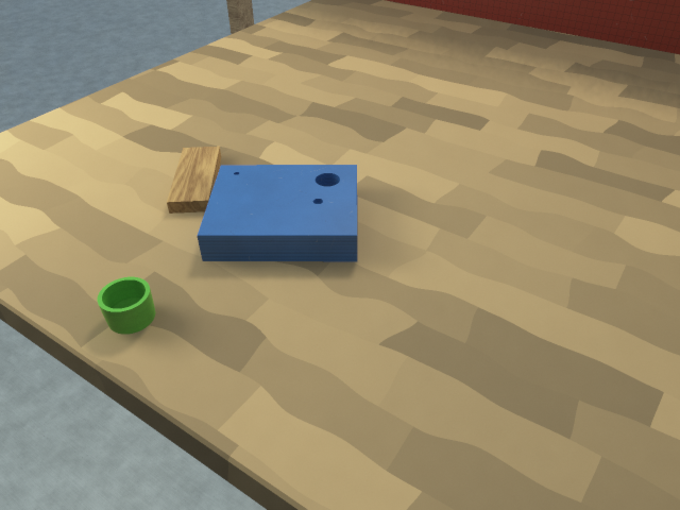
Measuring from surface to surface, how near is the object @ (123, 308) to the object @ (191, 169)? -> Approximately 10.1 cm
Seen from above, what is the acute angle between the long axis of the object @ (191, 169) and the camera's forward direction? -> Approximately 3 degrees
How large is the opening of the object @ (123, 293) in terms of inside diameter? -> Approximately 2.7 cm
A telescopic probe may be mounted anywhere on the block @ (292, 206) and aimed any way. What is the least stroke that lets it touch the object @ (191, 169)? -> Approximately 0.6 cm
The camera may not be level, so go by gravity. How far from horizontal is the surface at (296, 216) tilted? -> Approximately 0 degrees
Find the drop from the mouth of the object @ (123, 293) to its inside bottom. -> Approximately 1.6 cm
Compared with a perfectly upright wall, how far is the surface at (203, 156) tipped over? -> Approximately 90 degrees
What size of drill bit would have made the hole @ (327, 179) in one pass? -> Approximately 2.0 cm
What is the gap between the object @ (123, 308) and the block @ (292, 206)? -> Approximately 5.0 cm
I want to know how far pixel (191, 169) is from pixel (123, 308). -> Approximately 18.0 cm
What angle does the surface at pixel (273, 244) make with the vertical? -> Approximately 0 degrees
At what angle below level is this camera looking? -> Approximately 40 degrees
